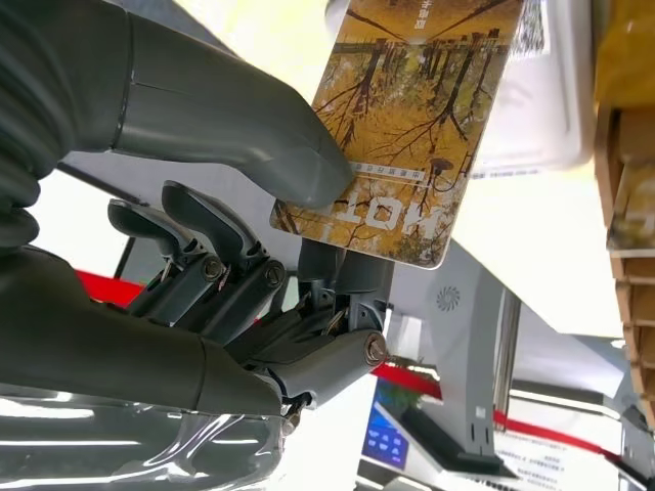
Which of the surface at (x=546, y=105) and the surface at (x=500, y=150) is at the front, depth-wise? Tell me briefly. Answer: The surface at (x=546, y=105) is nearer.
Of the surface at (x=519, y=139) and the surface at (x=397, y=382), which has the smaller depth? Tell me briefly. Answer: The surface at (x=519, y=139) is closer.
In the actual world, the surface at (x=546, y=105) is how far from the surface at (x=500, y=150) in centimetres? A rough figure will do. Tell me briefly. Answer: About 4 centimeters, straight-line.
